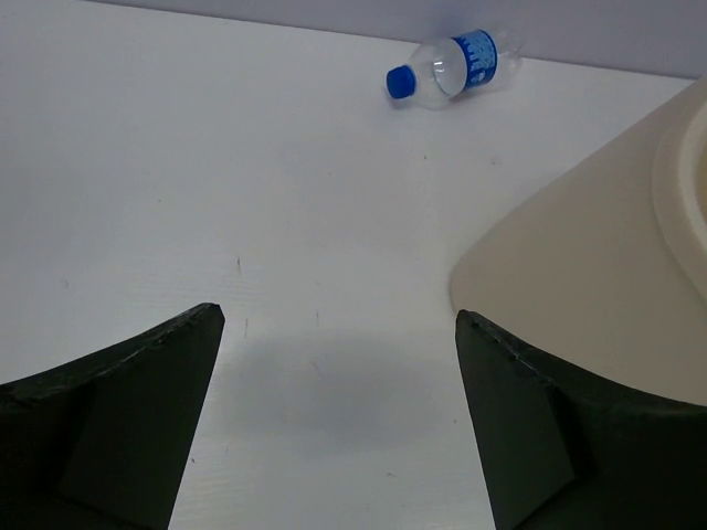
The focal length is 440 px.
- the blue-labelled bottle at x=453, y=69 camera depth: 44.4 cm
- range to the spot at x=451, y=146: 47.6 cm
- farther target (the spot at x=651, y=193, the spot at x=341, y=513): the spot at x=341, y=513
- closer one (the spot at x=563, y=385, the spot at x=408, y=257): the spot at x=563, y=385
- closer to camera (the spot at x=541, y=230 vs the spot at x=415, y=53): the spot at x=541, y=230
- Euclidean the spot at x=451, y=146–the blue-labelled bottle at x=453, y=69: 7.8 cm
